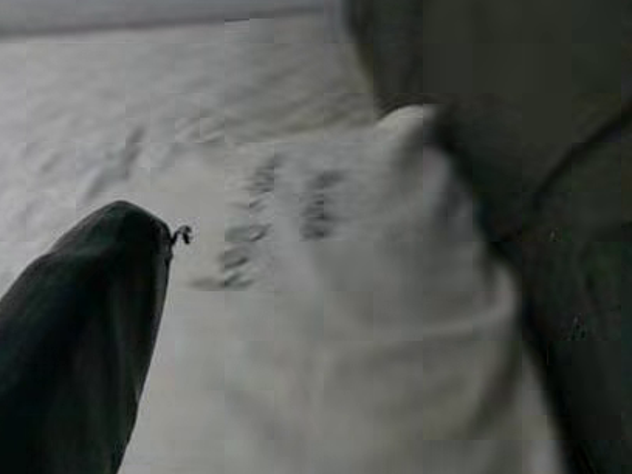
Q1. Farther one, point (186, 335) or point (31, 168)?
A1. Looks like point (31, 168).

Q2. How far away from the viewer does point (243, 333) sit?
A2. Somewhere near 285 mm.

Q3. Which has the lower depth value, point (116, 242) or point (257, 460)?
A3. Point (116, 242) is in front.

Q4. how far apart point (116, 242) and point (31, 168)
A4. Somewhere around 807 mm.

